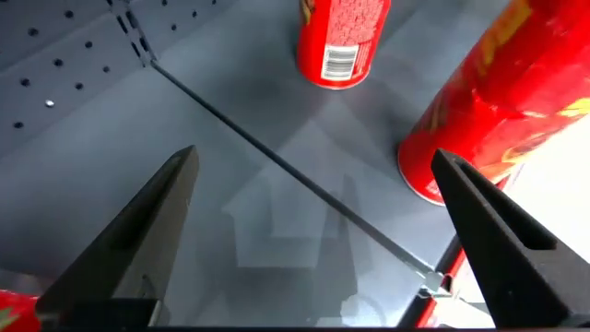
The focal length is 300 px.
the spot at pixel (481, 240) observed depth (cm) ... 9.4
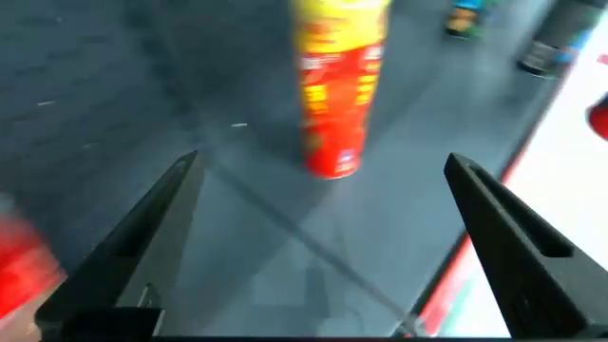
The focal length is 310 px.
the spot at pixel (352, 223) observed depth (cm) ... 33.8
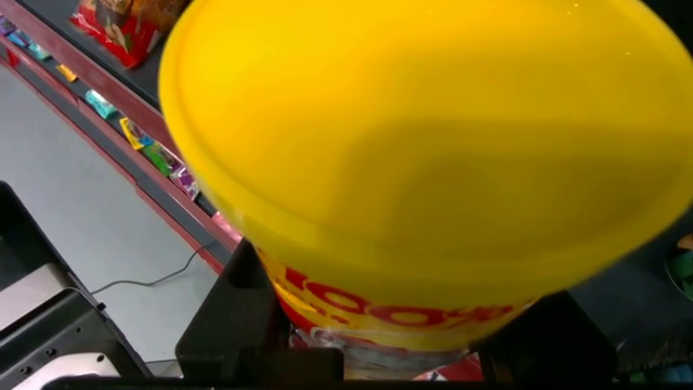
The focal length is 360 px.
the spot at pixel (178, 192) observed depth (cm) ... 86.5
